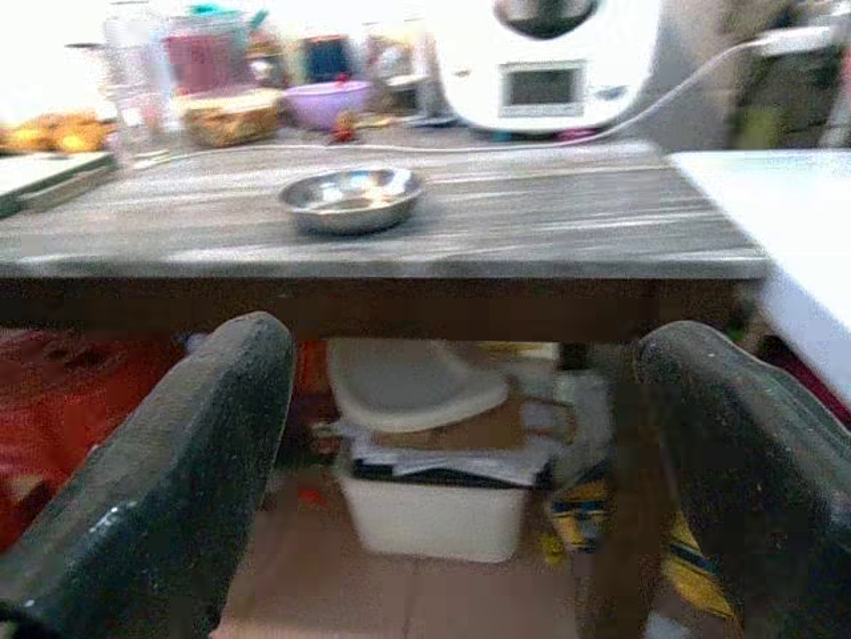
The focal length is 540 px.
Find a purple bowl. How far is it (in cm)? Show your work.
Location: (317, 103)
Edge pixels: (293, 108), (365, 104)
Span in the image = √((365 - 293)² + (108 - 104)²) = 72 px
True span ≈ 11.2 cm
Distance = focal length × true span / span in the image = 540 × 11.2 / 72 = 84.0 cm
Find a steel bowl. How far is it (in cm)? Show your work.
Location: (359, 187)
Edge pixels: (285, 205), (418, 198)
Span in the image = √((418 - 285)² + (205 - 198)²) = 133 px
True span ≈ 11.8 cm
Distance = focal length × true span / span in the image = 540 × 11.8 / 133 = 47.9 cm
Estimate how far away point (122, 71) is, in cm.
70.7
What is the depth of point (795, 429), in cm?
6.4
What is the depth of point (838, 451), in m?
0.061
